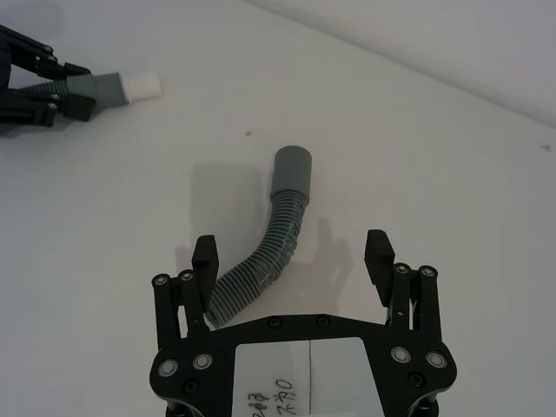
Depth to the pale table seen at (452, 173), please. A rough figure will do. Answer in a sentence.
In camera coordinates, the pale table seen at (452, 173) has a depth of 26 cm.

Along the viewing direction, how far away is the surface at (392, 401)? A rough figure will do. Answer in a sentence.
The surface at (392, 401) sits 9 cm from the camera.

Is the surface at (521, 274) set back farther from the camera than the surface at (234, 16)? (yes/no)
No.

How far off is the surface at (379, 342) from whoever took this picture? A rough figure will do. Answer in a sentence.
As far as I can tell, the surface at (379, 342) is 11 cm from the camera.

